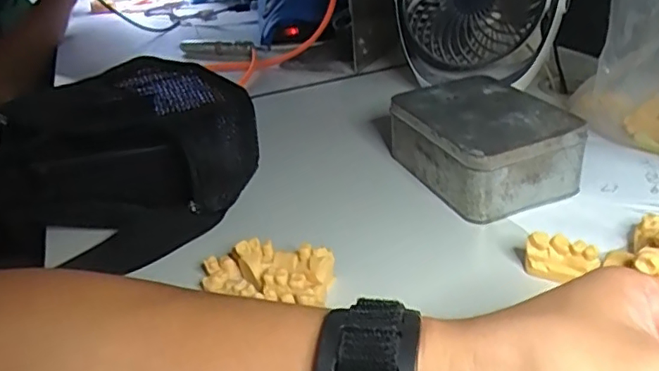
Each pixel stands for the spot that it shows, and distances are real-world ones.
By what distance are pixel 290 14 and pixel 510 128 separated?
443 mm

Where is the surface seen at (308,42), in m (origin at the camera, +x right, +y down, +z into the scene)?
(-0.027, -0.176, 0.695)

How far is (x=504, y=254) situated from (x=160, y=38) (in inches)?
28.58

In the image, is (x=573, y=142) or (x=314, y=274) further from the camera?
(x=573, y=142)

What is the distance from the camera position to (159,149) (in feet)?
1.299

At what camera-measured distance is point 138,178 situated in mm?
392

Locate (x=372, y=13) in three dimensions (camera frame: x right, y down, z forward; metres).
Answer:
(0.051, -0.202, 0.660)

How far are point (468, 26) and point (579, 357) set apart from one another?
0.401m

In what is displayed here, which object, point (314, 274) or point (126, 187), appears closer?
point (314, 274)

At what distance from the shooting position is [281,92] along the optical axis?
620 mm

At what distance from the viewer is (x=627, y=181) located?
1.268 feet

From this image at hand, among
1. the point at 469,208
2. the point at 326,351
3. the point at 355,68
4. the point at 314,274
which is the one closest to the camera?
the point at 326,351

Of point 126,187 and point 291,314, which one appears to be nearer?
point 291,314

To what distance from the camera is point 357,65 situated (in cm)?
64.3

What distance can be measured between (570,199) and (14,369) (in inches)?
13.56

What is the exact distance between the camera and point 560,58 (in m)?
0.592

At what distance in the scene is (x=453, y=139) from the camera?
0.371 metres

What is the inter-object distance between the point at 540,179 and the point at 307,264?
0.168 metres

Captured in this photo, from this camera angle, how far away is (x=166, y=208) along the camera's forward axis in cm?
38.7

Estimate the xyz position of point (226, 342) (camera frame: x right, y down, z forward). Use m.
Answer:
(-0.040, 0.061, 0.218)

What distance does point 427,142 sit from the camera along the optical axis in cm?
39.5

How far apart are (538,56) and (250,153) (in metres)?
0.283

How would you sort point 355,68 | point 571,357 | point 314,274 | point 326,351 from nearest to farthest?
point 571,357 → point 326,351 → point 314,274 → point 355,68
